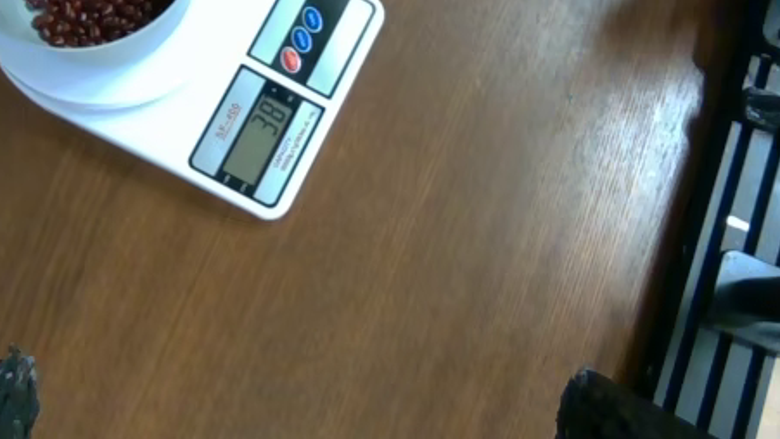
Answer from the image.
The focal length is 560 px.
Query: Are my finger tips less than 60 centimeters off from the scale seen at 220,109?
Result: Yes
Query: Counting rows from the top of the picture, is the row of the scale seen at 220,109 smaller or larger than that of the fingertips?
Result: Smaller
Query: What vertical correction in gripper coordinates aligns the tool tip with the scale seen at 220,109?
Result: Down by 2.4 centimeters
